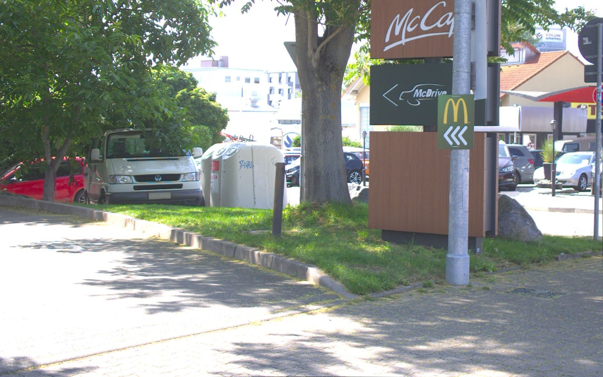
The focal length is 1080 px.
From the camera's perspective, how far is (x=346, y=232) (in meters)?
12.6

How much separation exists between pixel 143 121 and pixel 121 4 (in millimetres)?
2278

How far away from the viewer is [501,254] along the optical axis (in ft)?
38.5

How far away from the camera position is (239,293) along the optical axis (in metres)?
9.17

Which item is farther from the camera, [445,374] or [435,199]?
[435,199]

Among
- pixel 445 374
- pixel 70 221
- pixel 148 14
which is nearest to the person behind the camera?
pixel 445 374

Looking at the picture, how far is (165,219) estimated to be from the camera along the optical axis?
46.8 feet

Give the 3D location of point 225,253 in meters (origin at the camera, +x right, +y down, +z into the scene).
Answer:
(-0.82, 0.76, 11.84)

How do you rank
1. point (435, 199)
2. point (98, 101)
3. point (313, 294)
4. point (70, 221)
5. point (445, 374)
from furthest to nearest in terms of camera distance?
1. point (98, 101)
2. point (70, 221)
3. point (435, 199)
4. point (313, 294)
5. point (445, 374)

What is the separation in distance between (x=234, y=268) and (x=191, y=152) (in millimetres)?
9946

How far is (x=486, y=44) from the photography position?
32.4 feet

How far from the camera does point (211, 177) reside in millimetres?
23016

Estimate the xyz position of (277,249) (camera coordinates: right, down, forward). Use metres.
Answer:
(-0.22, 0.66, 11.00)

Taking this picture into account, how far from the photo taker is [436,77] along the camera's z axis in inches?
452

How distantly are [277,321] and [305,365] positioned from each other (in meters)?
1.42

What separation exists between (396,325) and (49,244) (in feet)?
20.2

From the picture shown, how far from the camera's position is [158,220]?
14437 mm

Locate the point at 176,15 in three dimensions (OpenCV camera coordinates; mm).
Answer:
(-2426, -3313, 21228)

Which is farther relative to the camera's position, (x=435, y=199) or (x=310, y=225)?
(x=310, y=225)

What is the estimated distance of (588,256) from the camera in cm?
1252

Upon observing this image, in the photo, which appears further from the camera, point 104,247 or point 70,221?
point 70,221

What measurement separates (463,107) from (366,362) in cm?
380

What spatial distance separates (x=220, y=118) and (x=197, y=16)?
41344 mm
